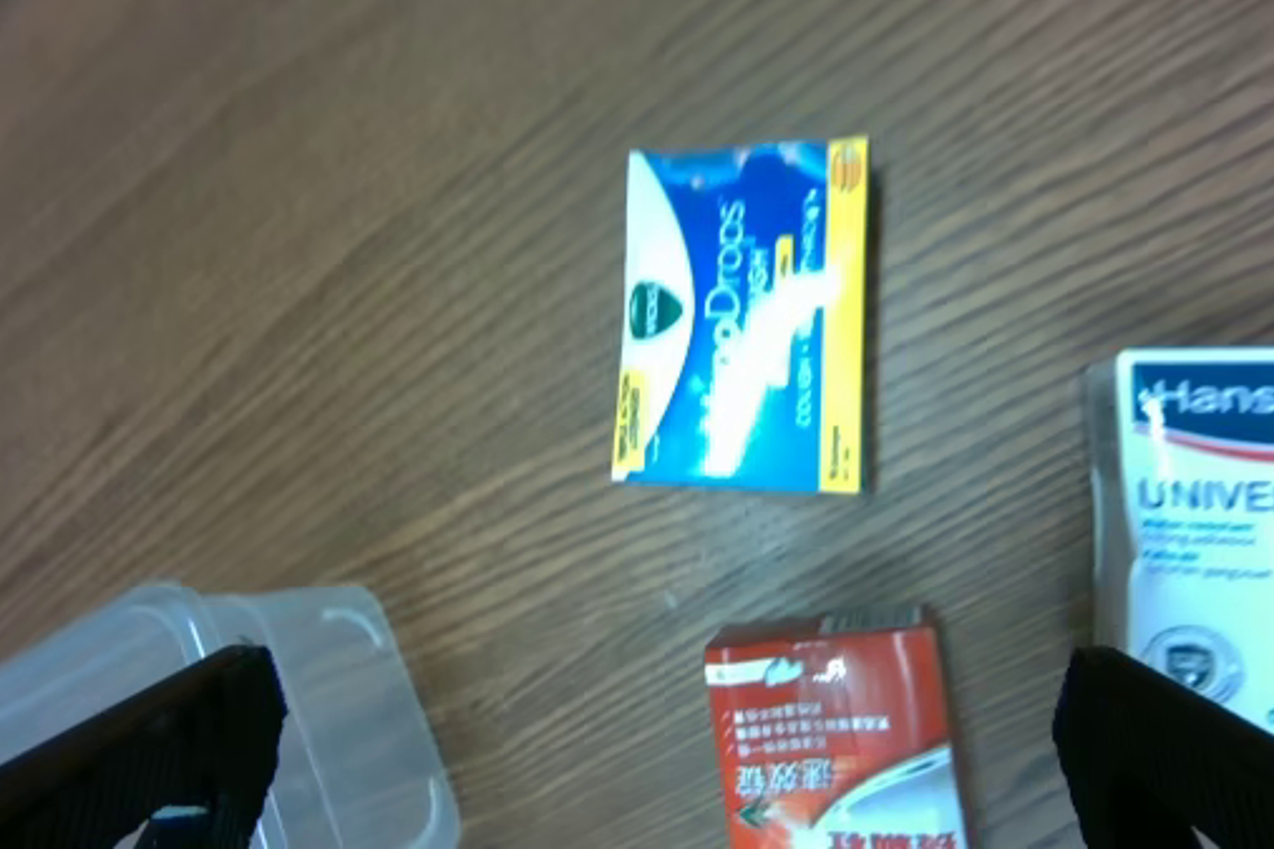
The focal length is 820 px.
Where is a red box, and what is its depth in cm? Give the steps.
Location: (829, 711)
Opposite edges: (720, 756), (946, 722)
Apparent span = √((946 − 720)² + (756 − 722)²) = 229 px
Physical span ≈ 6.8 cm
Depth = focal length × physical span / apparent span = 820 × 6.8 / 229 = 24.3 cm
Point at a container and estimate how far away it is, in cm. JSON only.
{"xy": [358, 794], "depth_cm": 26.0}
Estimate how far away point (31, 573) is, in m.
0.391
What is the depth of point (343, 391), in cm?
34.4
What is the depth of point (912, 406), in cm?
27.2
